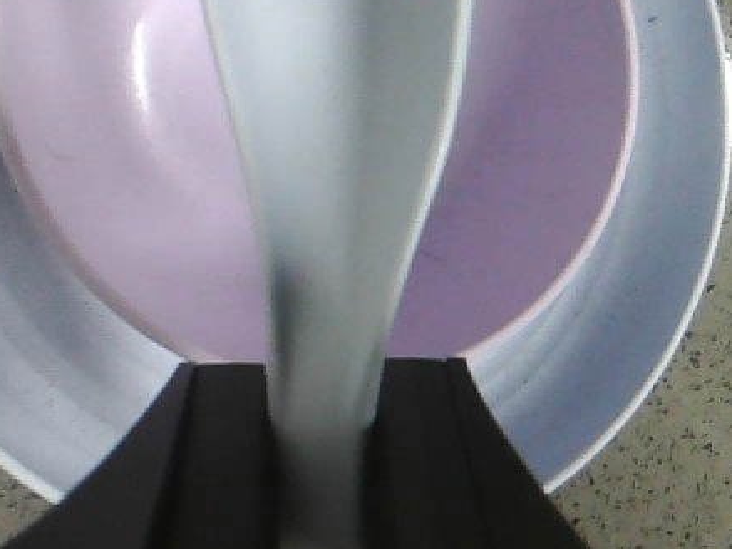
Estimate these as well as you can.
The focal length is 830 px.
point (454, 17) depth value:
105 mm.
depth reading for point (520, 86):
199 mm.
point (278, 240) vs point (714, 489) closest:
Point (278, 240).
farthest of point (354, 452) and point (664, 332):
Point (664, 332).
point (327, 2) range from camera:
108 mm.
